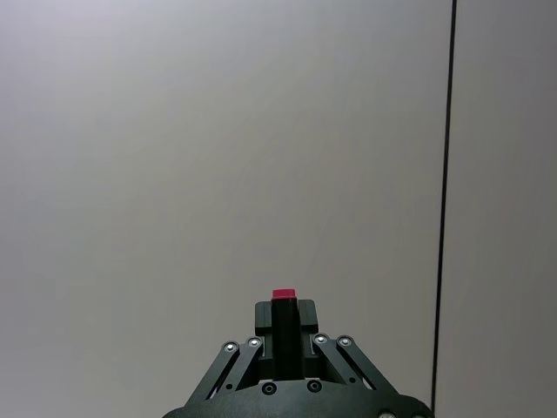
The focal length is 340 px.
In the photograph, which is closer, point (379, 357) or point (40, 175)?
point (379, 357)

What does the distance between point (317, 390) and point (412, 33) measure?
0.357 m

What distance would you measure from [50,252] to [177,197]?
223mm

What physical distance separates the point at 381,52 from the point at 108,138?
1.178ft

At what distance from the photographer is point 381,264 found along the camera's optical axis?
0.361 m

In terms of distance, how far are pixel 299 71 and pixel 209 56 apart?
4.61 inches

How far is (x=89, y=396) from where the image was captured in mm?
481

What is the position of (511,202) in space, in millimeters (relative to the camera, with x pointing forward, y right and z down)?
(321, 222, -7)

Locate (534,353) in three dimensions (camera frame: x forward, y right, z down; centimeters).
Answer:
(31.7, 24.1, 13.4)

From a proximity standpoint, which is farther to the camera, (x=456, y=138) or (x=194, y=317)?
(x=194, y=317)

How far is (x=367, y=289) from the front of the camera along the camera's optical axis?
0.365m

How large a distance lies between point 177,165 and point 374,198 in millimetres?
244

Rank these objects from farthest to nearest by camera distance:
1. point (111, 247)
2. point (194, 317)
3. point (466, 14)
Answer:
point (111, 247), point (194, 317), point (466, 14)

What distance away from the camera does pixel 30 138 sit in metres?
0.494

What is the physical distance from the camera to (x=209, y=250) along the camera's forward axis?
422mm

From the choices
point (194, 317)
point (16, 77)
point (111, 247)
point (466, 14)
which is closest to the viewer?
point (466, 14)

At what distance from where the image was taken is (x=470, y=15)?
329mm

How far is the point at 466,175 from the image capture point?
0.333 metres

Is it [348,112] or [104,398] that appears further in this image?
[104,398]

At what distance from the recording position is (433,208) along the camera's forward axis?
1.129 ft

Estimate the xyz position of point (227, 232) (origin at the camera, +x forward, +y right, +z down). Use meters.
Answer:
(0.414, -0.059, 0.027)

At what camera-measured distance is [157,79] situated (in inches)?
17.19

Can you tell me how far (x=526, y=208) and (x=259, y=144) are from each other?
10.87 inches
